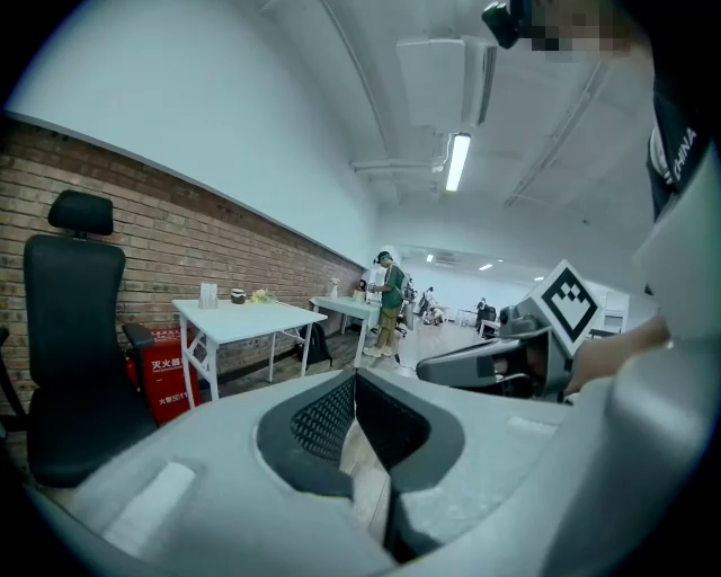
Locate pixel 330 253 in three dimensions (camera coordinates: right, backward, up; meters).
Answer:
(-0.418, -2.456, 0.494)

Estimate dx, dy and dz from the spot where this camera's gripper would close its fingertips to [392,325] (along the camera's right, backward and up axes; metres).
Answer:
(0.498, -2.393, -0.531)

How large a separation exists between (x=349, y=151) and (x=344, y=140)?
0.21 metres

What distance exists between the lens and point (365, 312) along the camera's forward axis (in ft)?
6.53

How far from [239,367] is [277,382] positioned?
1.233ft

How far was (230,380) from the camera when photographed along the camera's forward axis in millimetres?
1163

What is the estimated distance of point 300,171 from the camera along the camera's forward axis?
1.38 metres

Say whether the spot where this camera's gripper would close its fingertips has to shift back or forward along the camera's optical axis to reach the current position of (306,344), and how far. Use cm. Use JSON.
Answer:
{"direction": "forward", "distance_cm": 112.4}

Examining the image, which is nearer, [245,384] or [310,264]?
[245,384]

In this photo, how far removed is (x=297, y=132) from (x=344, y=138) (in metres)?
0.99

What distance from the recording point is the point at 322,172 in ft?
5.56

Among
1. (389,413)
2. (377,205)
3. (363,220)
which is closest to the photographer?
(389,413)

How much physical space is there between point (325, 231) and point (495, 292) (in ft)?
15.42

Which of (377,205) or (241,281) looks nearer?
(241,281)

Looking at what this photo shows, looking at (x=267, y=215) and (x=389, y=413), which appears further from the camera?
(x=267, y=215)

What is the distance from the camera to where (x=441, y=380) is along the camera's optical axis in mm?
139

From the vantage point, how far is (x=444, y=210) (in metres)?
3.34

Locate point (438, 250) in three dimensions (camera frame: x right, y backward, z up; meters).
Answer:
(1.767, -3.531, 0.794)

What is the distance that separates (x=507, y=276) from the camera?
385.3 centimetres

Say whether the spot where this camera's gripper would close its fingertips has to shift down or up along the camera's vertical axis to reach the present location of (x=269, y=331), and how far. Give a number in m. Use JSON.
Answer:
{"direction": "down", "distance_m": 0.148}

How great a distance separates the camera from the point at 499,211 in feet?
9.60

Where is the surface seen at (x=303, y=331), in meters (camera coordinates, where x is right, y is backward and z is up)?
(-0.629, -1.846, -0.516)

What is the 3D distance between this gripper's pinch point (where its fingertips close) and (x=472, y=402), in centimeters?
6.6

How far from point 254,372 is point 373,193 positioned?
11.838 feet

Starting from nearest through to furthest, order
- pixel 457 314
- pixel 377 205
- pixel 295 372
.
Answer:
pixel 295 372, pixel 377 205, pixel 457 314

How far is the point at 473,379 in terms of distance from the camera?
12.5 cm

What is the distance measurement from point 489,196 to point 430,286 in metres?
2.72
